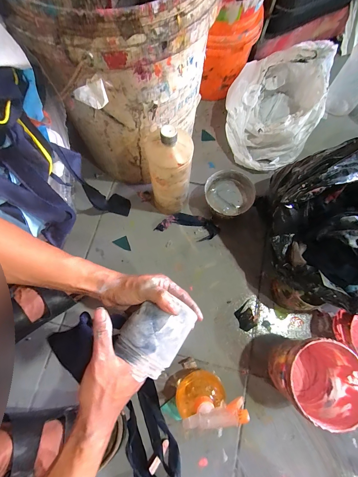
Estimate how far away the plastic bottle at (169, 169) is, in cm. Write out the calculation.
Endpoints: (165, 125), (177, 212)
Actual size ≈ 18.1 cm
Size in pixels = √((177 - 165)² + (212 - 125)²) = 88 px
Focal length ≈ 240 px
Depth = focal length × actual size / size in pixels = 240 × 18.1 / 88 = 49.4 cm
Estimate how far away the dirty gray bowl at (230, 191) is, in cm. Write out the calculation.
Endpoints: (204, 194), (255, 194)
Actual size ≈ 12.2 cm
Size in pixels = 255 - 204 = 51 px
Depth = focal length × actual size / size in pixels = 240 × 12.2 / 51 = 57.4 cm
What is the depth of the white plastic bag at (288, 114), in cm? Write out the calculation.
Endpoints: (278, 51), (277, 169)
Actual size ≈ 30.7 cm
Size in pixels = √((278 - 277)² + (169 - 51)²) = 118 px
Depth = focal length × actual size / size in pixels = 240 × 30.7 / 118 = 62.4 cm
